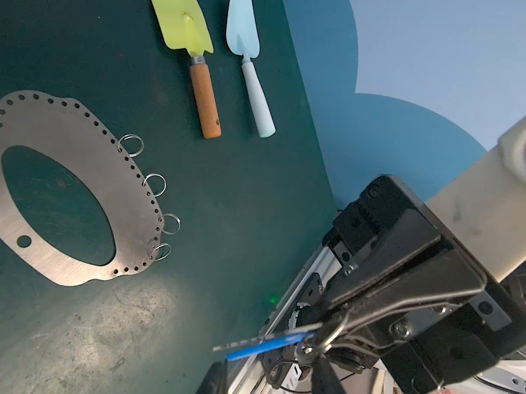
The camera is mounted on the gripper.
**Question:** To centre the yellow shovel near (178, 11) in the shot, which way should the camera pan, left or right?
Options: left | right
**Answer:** left

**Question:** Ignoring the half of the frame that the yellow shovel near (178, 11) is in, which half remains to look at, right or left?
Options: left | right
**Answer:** right

